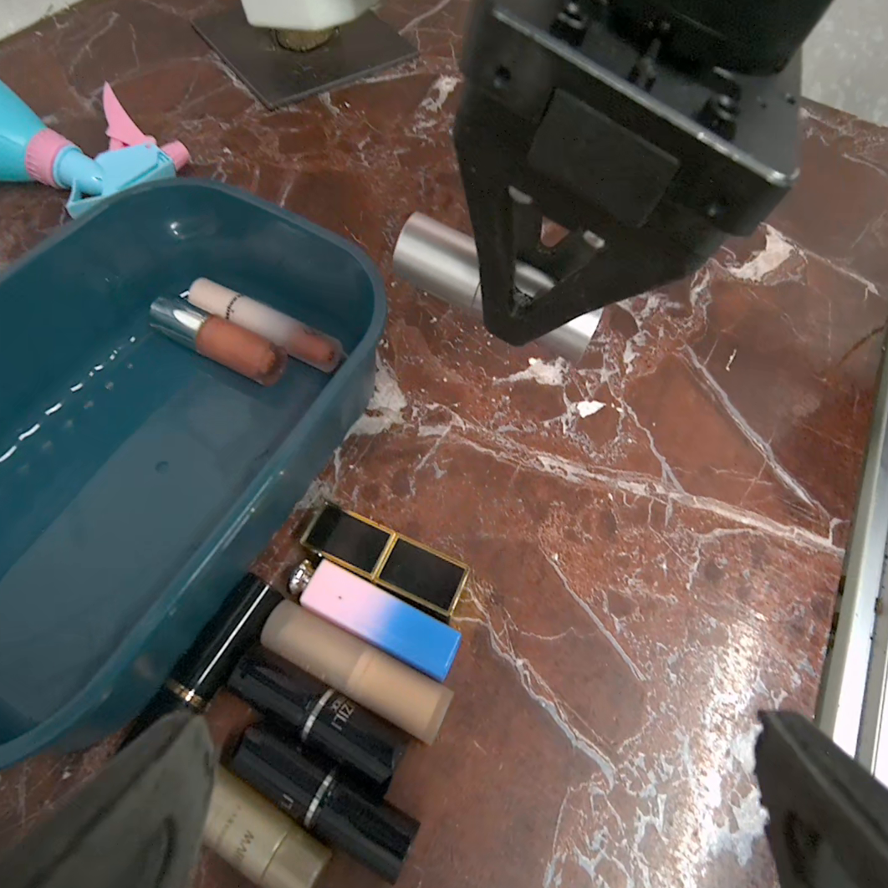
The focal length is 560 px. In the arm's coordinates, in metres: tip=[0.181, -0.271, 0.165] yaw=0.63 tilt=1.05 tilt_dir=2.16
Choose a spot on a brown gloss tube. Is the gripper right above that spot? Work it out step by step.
Brown gloss tube: at (201, 331)
Where the gripper would land: (449, 786)
Error right in the image ≈ -0.140 m
Error up in the image ≈ 0.196 m
Image right, in the arm's axes = (cos(yaw), sin(yaw)) = (cos(0.63), sin(0.63)) = (0.808, 0.589)
Image up, in the arm's axes = (-sin(yaw), cos(yaw)) = (-0.589, 0.808)
Move = error right × image right + error up × image up = -0.140 × (0.808, 0.589) + 0.196 × (-0.589, 0.808) = (-0.229, 0.076) m
Target = tip + move = (0.181, -0.271) + (-0.229, 0.076) = (-0.048, -0.195) m
Distance to move = √((-0.229)² + 0.076²) = 0.241 m
Lined up (within 0.02 m)? 0.241 ≥ 0.02, so no
